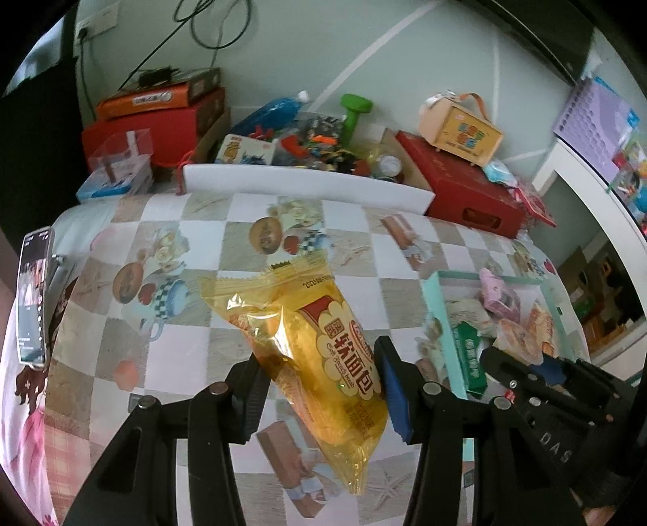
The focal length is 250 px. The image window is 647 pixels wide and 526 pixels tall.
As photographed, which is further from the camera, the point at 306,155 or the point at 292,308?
the point at 306,155

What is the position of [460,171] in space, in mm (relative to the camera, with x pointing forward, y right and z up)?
(481, 324, 251)

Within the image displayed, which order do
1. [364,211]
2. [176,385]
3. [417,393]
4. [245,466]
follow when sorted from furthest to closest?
[364,211] → [176,385] → [245,466] → [417,393]

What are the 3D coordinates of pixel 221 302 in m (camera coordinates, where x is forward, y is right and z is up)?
(0.091, -0.039, -0.009)

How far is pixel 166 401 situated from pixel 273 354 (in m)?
0.161

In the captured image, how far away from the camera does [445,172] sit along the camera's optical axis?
17.46 inches

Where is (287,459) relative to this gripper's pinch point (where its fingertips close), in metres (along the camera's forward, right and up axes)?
(0.032, -0.028, -0.113)

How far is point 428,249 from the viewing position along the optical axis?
0.336 metres

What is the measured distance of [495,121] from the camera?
0.499 m

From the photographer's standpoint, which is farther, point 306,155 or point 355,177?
point 306,155

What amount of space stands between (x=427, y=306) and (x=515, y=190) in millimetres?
553

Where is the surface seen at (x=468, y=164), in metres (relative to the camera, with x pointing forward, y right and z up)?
(0.542, 0.400, 0.311)

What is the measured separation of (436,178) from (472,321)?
0.300 meters

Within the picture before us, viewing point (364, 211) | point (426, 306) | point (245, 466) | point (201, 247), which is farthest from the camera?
point (364, 211)

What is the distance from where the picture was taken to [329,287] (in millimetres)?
99

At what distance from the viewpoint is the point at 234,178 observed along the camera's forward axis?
320 millimetres

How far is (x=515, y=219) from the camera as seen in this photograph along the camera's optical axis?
1.614 ft

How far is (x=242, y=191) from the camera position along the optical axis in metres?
0.335

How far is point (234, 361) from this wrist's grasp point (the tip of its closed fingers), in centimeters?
11.3

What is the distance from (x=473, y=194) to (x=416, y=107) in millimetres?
279

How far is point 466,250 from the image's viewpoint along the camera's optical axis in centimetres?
35.8

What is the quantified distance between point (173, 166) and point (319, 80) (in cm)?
38.1

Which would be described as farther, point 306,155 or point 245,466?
point 306,155

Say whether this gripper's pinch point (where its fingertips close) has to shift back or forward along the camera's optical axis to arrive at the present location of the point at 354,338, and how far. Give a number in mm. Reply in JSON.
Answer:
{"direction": "back", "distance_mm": 37}

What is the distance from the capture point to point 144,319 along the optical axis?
7.82 inches

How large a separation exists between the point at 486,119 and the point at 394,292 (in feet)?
1.968

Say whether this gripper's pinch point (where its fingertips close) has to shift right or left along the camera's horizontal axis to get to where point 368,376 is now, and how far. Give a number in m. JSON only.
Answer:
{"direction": "right", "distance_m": 0.019}
